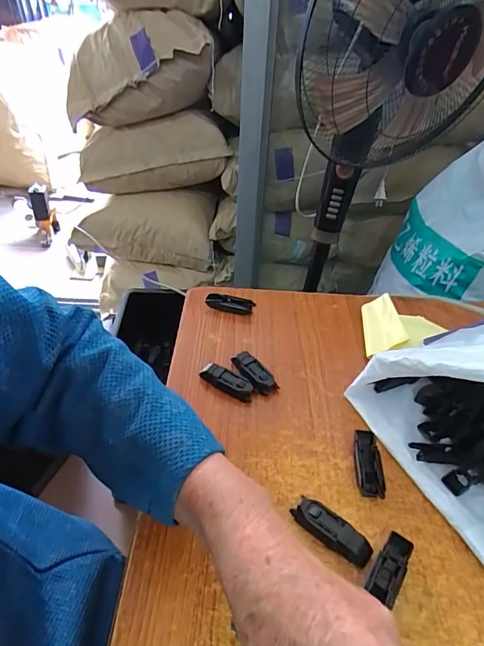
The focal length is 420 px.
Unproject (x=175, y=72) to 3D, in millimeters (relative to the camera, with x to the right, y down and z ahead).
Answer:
(-162, -605, 1019)

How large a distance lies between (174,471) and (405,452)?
0.243 metres

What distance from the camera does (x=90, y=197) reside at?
2.247 m

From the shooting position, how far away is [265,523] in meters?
0.234

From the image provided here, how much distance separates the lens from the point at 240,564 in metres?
0.216

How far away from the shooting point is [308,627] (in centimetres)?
19.4

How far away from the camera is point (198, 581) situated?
315mm

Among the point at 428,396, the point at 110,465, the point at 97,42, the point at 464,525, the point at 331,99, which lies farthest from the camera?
the point at 97,42

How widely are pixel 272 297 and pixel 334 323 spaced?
10.0 centimetres

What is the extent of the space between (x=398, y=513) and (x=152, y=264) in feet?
3.913

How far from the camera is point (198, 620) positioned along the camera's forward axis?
295 millimetres

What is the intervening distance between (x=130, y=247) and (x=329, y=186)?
663mm

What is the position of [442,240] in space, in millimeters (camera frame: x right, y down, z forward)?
(385, -158, 810)

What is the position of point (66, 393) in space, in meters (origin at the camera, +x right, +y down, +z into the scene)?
(-0.125, 0.050, 0.298)

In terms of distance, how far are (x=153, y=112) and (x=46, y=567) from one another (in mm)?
1092

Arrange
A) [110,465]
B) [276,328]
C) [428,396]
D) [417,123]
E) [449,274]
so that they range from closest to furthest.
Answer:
1. [110,465]
2. [428,396]
3. [276,328]
4. [417,123]
5. [449,274]

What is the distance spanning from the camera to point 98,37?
3.560 feet

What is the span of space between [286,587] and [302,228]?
111.8cm

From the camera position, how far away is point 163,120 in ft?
3.600

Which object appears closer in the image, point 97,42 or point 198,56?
point 198,56

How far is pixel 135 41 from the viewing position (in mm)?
1045

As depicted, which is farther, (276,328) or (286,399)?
(276,328)
